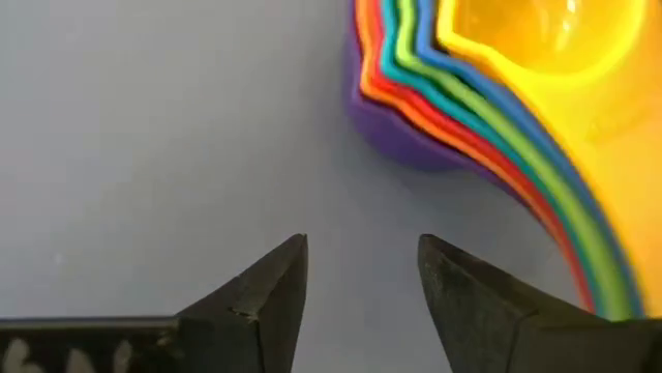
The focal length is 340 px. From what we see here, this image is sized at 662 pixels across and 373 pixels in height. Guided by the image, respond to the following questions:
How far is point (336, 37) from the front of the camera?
0.148m

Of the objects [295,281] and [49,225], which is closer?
[295,281]

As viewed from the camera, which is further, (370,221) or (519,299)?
(370,221)

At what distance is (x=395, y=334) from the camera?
143 millimetres

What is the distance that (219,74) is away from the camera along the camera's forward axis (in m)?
0.142

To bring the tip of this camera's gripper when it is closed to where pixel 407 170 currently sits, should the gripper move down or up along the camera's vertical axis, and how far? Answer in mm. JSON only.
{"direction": "up", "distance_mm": 28}

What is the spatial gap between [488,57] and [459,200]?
78 millimetres

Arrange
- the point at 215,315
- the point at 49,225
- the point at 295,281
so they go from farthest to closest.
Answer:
the point at 49,225 > the point at 295,281 > the point at 215,315

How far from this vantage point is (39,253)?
0.130 metres

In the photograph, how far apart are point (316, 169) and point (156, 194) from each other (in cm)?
6.6

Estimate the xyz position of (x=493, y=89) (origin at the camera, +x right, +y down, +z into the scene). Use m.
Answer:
(0.041, -0.026, 0.086)

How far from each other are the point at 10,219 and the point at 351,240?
135 mm

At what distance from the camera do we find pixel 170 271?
5.32 inches

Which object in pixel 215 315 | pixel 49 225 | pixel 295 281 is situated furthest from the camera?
pixel 49 225

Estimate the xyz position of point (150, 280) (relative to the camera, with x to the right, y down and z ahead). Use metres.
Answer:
(-0.074, 0.036, 0.134)

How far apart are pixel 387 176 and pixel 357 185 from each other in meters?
0.014

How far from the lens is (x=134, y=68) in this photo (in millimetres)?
138

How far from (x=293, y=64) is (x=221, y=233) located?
0.078 m

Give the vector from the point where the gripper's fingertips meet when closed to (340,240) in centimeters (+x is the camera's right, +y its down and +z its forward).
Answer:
(-0.7, 0.3, 3.4)

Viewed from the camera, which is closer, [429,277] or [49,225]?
[429,277]

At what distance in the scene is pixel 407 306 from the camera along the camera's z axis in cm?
14.5

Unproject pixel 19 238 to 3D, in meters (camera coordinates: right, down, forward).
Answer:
(-0.123, 0.019, 0.130)

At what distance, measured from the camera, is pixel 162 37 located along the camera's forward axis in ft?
0.459

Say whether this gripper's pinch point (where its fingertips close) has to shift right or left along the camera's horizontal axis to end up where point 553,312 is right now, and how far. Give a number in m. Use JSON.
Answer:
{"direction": "right", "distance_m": 0.029}

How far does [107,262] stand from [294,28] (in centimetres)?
12.4

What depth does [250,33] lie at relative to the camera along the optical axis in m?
0.144

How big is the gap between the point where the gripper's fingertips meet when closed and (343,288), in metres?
0.040
